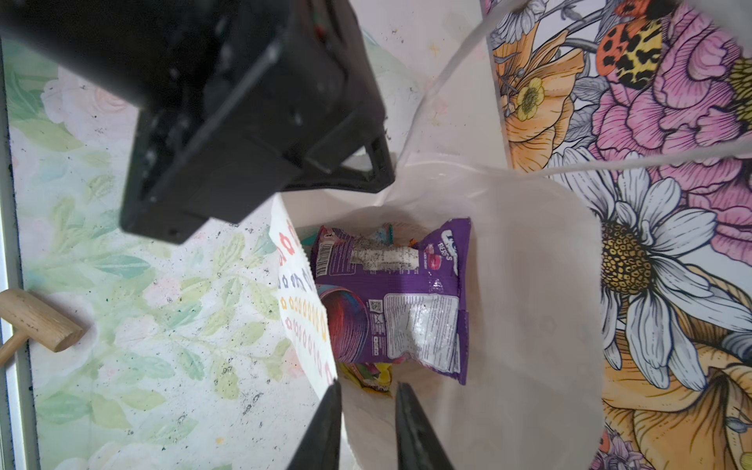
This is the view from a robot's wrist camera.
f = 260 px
Is the purple packet beyond where the jaws end up after a 11 inches advance along their pointing direction? Reply YES or NO.

NO

Looking down from my wrist, is the purple packet off to my left? Reply YES or NO.

NO

